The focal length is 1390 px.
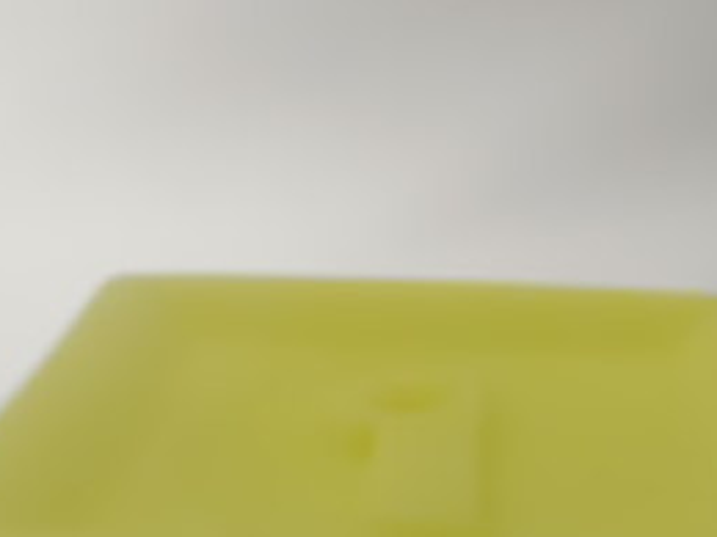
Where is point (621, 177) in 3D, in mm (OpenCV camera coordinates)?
(52, -18, 274)

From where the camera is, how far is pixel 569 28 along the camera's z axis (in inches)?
10.53

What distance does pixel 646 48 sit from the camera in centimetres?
26.8

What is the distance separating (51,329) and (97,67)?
5.4 cm

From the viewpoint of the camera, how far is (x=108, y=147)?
0.911 ft

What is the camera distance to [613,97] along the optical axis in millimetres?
270

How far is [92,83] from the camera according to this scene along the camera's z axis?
275 mm

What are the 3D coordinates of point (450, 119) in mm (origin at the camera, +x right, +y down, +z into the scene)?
(18, -29, 273)

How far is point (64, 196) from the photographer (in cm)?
28.1

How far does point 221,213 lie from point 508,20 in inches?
2.67

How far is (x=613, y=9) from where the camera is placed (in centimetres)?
26.6

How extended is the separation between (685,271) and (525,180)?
0.124 feet

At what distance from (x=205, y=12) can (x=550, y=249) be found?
8.2 cm

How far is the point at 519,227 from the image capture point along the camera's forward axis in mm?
278

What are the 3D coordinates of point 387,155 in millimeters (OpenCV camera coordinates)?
(6, -22, 275)

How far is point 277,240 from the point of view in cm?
28.0

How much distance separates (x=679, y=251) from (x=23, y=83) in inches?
5.23
